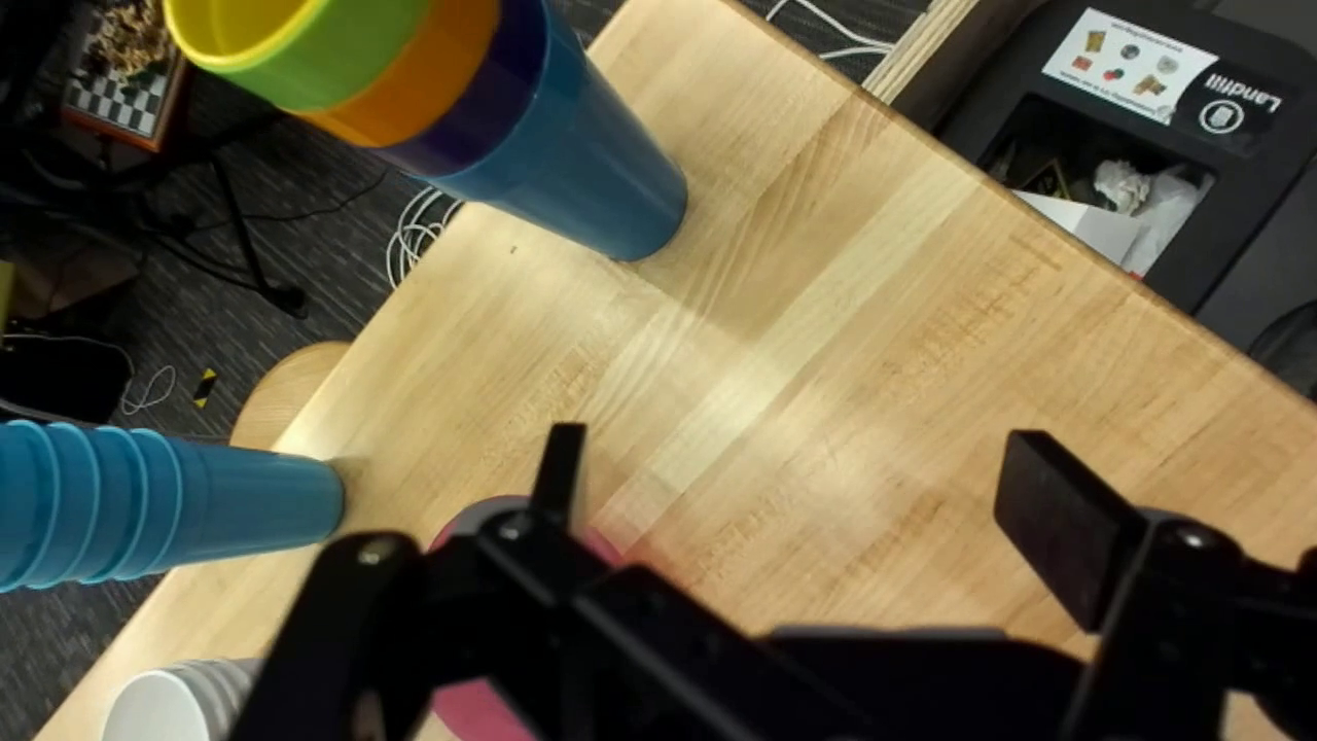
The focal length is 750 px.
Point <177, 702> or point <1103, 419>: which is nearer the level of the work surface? point <1103, 419>
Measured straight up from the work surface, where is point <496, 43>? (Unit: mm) 185 mm
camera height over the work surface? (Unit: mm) 354 mm
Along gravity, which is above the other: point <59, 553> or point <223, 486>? point <59, 553>
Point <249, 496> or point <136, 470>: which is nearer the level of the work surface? point <249, 496>
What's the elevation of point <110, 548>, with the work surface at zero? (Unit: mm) 141 mm
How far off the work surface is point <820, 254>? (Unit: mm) 0 mm
